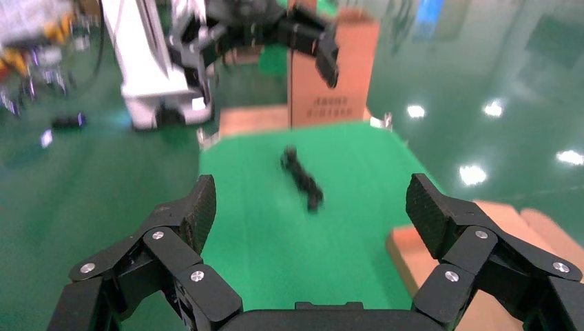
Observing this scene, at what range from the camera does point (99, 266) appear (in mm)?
86

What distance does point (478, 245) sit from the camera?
0.302 ft

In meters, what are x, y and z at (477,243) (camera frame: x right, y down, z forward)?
(0.057, 0.023, 0.092)

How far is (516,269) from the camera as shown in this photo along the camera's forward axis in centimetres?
9.1

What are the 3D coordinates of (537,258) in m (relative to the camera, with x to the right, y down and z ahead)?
(0.074, 0.027, 0.090)

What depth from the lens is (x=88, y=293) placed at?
76 mm

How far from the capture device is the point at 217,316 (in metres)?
0.070

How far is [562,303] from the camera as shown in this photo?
0.076 m

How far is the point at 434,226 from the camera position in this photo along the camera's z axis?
119 mm

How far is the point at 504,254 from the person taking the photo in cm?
9.8

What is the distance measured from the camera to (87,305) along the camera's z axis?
0.072 m
